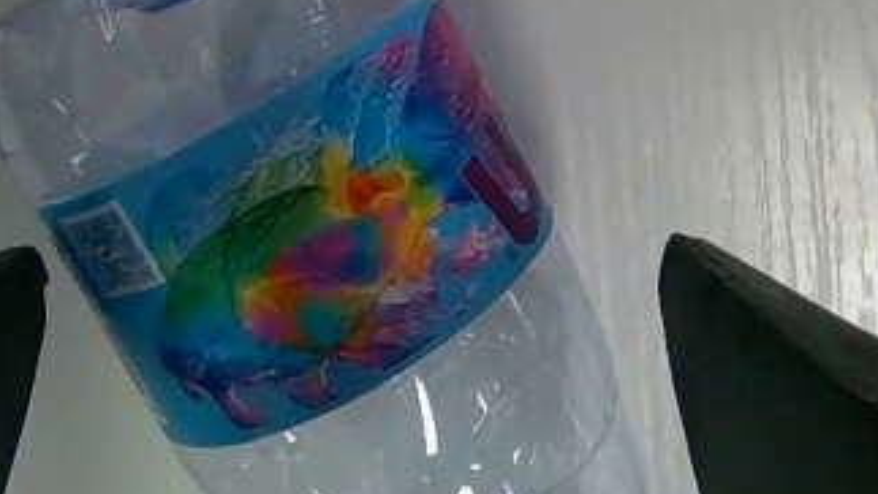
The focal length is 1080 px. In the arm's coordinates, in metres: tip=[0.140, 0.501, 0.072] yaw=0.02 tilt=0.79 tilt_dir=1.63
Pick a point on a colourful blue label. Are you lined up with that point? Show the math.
Colourful blue label: at (330, 280)
Going straight down, the gripper lands at: (350, 263)
Gap right in the image ≈ -0.001 m
Gap up in the image ≈ 0.003 m
Image right, in the arm's axes = (cos(yaw), sin(yaw)) = (cos(0.02), sin(0.02)) = (1.000, 0.020)
Image up, in the arm's axes = (-sin(yaw), cos(yaw)) = (-0.020, 1.000)
Move = gap right · image right + gap up · image up = -0.001 · (1.000, 0.020) + 0.003 · (-0.020, 1.000) = (-0.001, 0.003) m
New position = tip + move = (0.140, 0.501) + (-0.001, 0.003) = (0.139, 0.504) m
Length of the move = √((-0.001)² + 0.003²) = 0.003 m
Lined up (within 0.02 m)? 0.003 < 0.02, so yes
